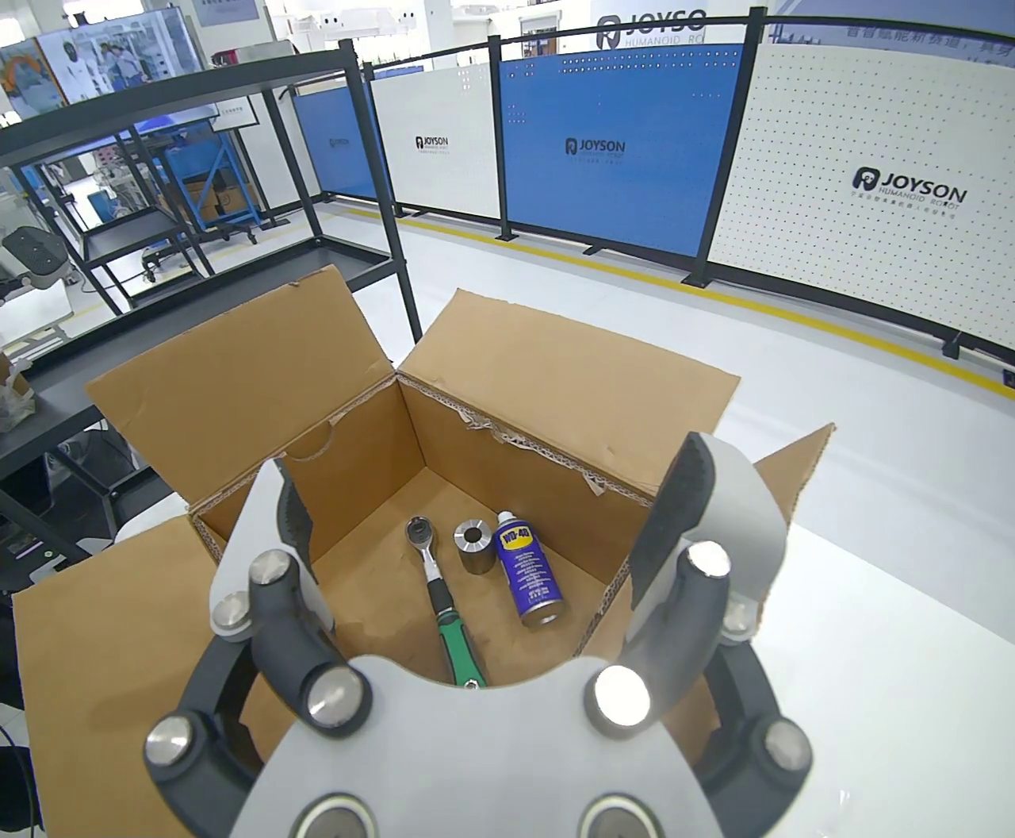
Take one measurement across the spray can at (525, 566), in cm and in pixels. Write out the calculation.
Physical span ~ 4.0 cm
Edge pixels: (506, 573), (546, 559)
Apparent span = sqrt((546 - 506)**2 + (573 - 559)**2) = 42 px
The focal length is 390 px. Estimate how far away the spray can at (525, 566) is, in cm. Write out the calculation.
Distance from the camera = focal length * physical span / apparent span = 390 * 4.0 / 42 = 37.1 cm
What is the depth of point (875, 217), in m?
1.427
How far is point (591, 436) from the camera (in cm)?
30.1
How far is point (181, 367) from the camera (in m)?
0.301
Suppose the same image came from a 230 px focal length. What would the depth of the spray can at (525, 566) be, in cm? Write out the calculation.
Distance from the camera = focal length * physical span / apparent span = 230 * 4.0 / 42 = 21.9 cm
